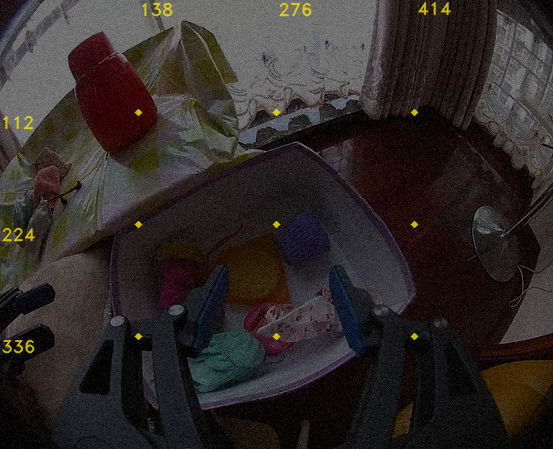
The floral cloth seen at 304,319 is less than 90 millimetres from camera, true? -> nope
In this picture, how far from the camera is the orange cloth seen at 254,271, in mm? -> approx. 290 millimetres
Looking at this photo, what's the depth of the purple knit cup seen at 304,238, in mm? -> approx. 268 millimetres
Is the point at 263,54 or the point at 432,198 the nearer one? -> the point at 263,54
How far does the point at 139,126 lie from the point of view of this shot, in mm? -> approx. 283 millimetres
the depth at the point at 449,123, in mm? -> approx. 1062 millimetres
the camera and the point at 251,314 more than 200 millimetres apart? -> yep
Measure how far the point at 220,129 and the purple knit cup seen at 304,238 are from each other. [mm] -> approx. 185 millimetres
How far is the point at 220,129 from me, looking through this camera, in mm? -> approx. 265 millimetres
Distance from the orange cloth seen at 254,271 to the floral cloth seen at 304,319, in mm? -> approx. 102 millimetres
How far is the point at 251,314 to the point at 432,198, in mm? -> approx. 1080 millimetres
